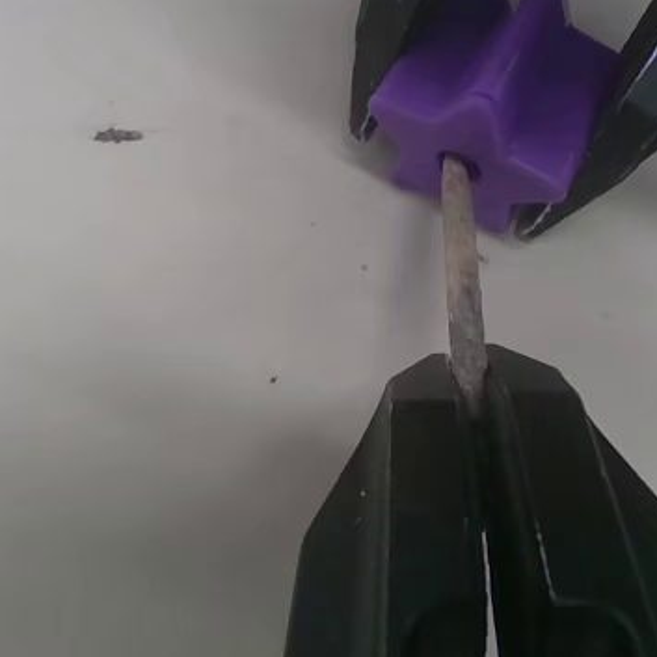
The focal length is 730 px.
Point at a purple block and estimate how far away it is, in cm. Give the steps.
Pixel: (501, 86)
Edge pixels: (414, 45), (588, 132)
Size in the image = √((588 - 414)² + (132 - 45)²) = 195 px
Physical size ≈ 3.1 cm
Depth = focal length · physical size / size in the image = 730 · 3.1 / 195 = 11.6 cm
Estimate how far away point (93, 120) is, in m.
0.13
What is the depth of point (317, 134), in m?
0.14
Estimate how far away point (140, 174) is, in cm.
12.8
